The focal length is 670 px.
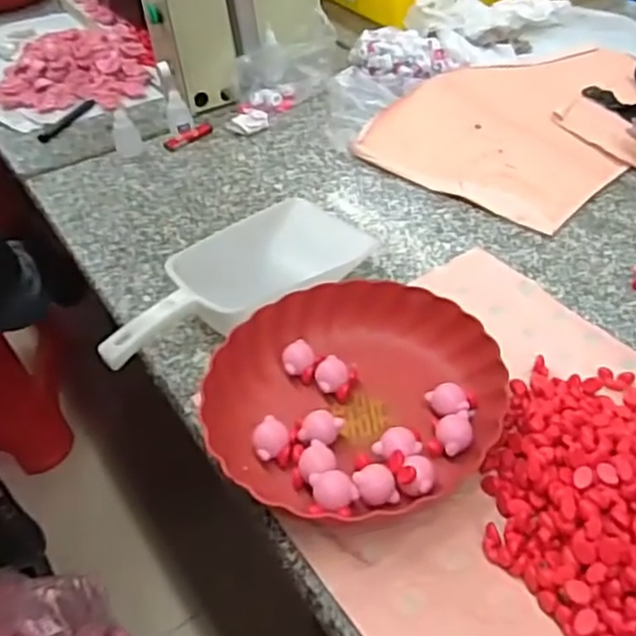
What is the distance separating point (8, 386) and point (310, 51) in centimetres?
85.5

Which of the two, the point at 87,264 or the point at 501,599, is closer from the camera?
the point at 501,599

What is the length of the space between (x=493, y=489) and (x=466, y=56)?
800 millimetres

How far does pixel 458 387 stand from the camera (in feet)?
1.846

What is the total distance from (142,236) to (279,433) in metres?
0.368

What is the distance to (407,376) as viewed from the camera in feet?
1.965

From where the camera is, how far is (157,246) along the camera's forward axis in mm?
804

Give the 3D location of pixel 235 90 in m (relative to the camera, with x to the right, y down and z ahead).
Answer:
(-0.123, -0.353, 1.035)

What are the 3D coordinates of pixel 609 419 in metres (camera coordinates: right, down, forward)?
(0.235, 0.081, 0.521)

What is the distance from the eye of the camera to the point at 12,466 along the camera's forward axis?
141.0 centimetres

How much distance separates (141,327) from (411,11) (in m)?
0.830

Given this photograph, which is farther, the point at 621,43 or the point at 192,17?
the point at 621,43

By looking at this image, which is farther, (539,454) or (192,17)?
(192,17)

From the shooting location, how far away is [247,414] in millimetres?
587

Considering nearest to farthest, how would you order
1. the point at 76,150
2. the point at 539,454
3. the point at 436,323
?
the point at 539,454 → the point at 436,323 → the point at 76,150

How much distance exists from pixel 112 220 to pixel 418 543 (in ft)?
1.821

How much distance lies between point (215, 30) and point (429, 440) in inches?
28.11

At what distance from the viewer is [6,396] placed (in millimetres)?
1374

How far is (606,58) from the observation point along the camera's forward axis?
1.063 meters

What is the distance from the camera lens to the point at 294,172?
2.953ft

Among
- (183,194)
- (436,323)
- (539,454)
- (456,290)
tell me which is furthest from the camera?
(183,194)

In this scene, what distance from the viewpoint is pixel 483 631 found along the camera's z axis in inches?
17.41

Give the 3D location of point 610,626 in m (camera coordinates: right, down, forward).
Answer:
(0.187, 0.194, 0.420)
